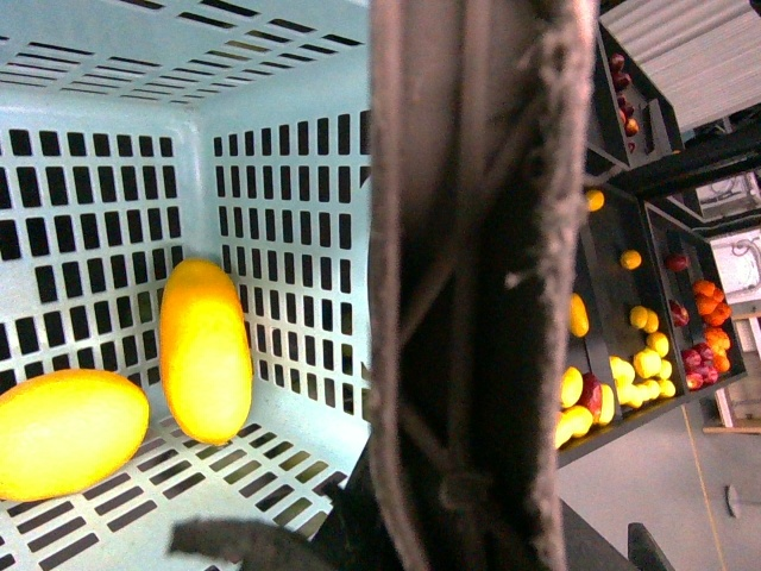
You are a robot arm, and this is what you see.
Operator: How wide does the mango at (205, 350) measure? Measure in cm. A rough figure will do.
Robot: 5
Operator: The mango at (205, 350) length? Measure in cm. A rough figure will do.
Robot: 11
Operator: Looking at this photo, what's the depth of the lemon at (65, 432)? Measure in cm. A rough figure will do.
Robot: 23
